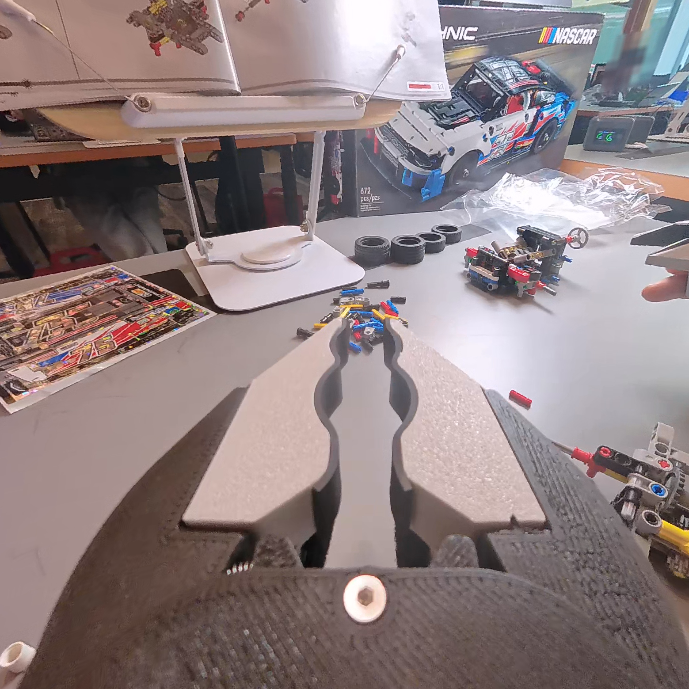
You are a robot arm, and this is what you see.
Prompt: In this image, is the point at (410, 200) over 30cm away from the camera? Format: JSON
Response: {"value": true}

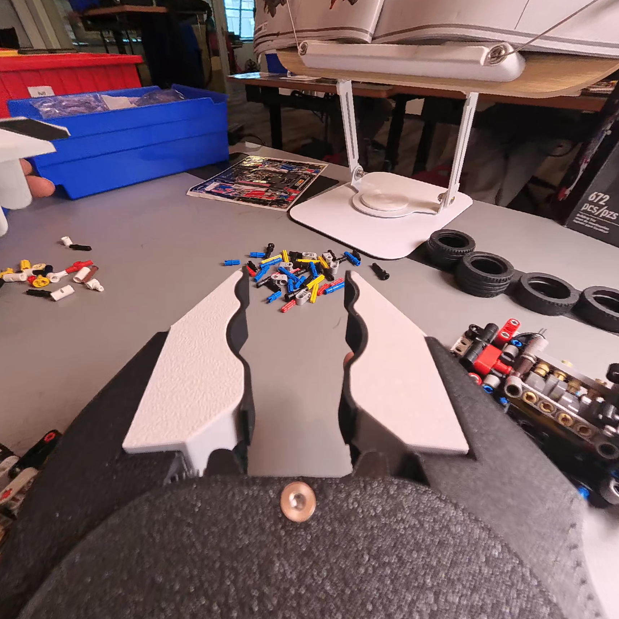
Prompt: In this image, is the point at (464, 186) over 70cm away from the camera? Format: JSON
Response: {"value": true}

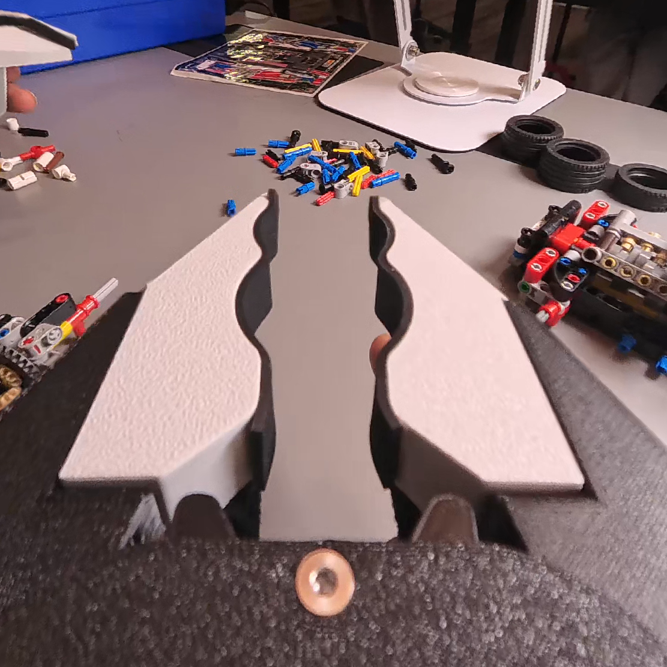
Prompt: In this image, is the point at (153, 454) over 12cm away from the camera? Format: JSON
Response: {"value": false}

